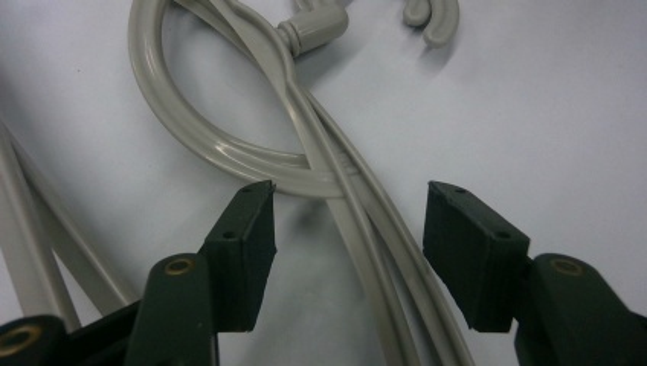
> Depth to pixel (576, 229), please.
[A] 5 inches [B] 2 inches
[A] 5 inches
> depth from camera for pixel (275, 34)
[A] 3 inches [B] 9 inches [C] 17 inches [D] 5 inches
[D] 5 inches
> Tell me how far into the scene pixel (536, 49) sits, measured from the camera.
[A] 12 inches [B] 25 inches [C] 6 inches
[C] 6 inches
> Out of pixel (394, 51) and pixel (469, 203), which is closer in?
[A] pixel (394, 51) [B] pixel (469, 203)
[B] pixel (469, 203)
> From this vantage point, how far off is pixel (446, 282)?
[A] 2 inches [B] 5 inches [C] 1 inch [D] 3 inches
[D] 3 inches
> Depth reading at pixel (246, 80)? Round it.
6 inches.
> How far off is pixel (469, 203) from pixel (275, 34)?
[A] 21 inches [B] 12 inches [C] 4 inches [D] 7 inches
[C] 4 inches
